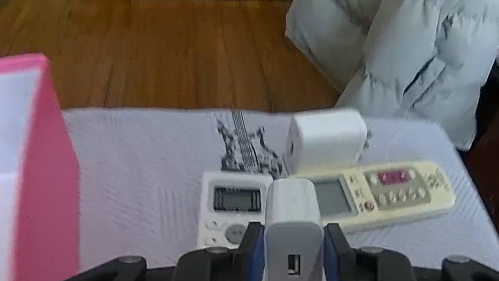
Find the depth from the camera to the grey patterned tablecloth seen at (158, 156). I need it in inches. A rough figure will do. approx. 13 in
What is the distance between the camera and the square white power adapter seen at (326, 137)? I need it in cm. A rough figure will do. approx. 30 cm
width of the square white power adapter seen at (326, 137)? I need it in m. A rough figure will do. approx. 0.06 m
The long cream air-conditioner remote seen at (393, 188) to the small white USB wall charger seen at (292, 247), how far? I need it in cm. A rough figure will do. approx. 21 cm
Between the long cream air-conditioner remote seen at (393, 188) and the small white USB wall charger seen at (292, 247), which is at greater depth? the long cream air-conditioner remote
